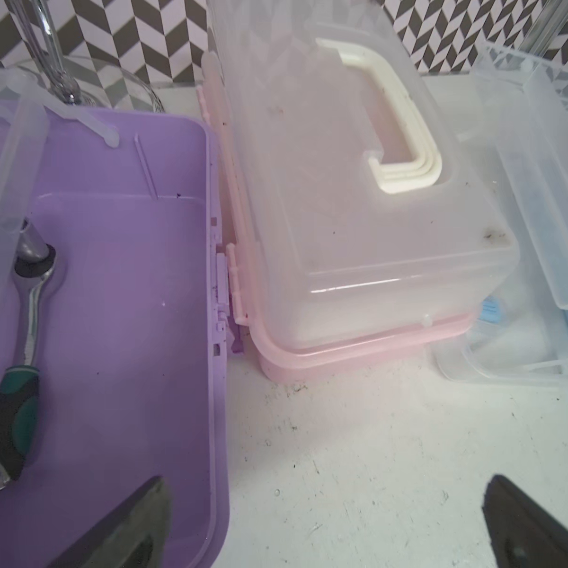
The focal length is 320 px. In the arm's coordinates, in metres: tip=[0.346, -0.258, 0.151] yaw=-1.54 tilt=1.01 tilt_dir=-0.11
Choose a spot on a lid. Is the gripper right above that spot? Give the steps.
Lid: at (379, 243)
Where the gripper would land: (259, 487)
Offset right in the picture ≈ 0.044 m
Offset up in the picture ≈ 0.102 m
Picture right, in the arm's axes = (cos(yaw), sin(yaw)) = (cos(-1.54), sin(-1.54)) = (0.031, -1.000)
Picture up, in the arm's axes = (-sin(yaw), cos(yaw)) = (1.000, 0.031)
Move = offset right × picture right + offset up × picture up = 0.044 × (0.031, -1.000) + 0.102 × (1.000, 0.031) = (0.103, -0.041) m
New position = tip + move = (0.346, -0.258) + (0.103, -0.041) = (0.449, -0.299) m
Distance to move = √(0.103² + (-0.041)²) = 0.111 m
Lined up (within 0.02 m)? 0.111 ≥ 0.02, so no
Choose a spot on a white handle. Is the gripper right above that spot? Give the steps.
White handle: at (404, 176)
Where the gripper would land: (259, 487)
Offset right in the picture ≈ 0.065 m
Offset up in the picture ≈ 0.149 m
Picture right, in the arm's axes = (cos(yaw), sin(yaw)) = (cos(-1.54), sin(-1.54)) = (0.031, -1.000)
Picture up, in the arm's axes = (-sin(yaw), cos(yaw)) = (1.000, 0.031)
Move = offset right × picture right + offset up × picture up = 0.065 × (0.031, -1.000) + 0.149 × (1.000, 0.031) = (0.151, -0.060) m
New position = tip + move = (0.346, -0.258) + (0.151, -0.060) = (0.497, -0.318) m
Distance to move = √(0.151² + (-0.060)²) = 0.162 m
Lined up (within 0.02 m)? 0.162 ≥ 0.02, so no
